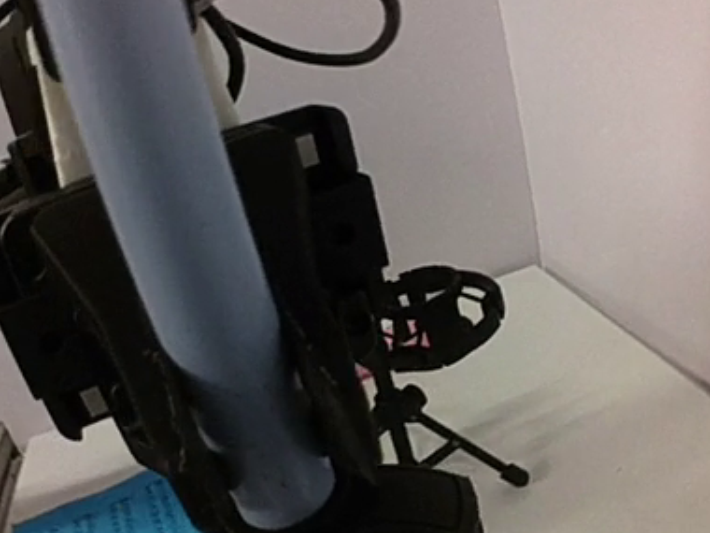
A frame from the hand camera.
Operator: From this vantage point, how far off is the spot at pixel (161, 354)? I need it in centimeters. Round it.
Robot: 9 centimeters.
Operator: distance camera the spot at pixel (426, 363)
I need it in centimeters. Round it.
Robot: 36 centimeters.
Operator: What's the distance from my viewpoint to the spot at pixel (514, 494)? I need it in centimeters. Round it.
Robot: 48 centimeters.
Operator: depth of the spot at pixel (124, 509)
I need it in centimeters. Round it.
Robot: 58 centimeters.
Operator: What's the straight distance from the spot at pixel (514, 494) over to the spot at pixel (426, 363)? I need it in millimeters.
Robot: 195 millimeters.
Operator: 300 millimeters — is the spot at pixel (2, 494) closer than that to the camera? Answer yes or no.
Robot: No.
